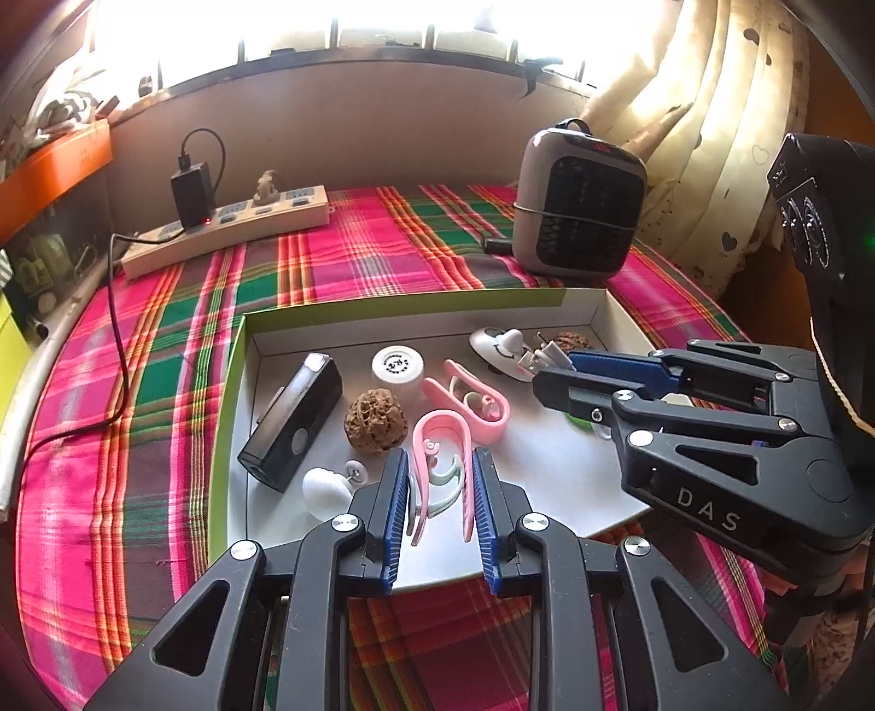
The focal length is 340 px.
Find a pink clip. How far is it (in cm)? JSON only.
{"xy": [441, 438], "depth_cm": 12.4}
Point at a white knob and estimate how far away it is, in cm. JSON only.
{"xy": [327, 491], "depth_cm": 12.0}
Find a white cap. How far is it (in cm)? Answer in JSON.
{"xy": [398, 367], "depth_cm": 17.1}
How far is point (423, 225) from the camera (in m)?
0.34
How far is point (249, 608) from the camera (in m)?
0.05
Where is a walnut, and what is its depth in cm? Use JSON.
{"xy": [376, 420], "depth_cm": 14.1}
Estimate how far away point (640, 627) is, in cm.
4.1
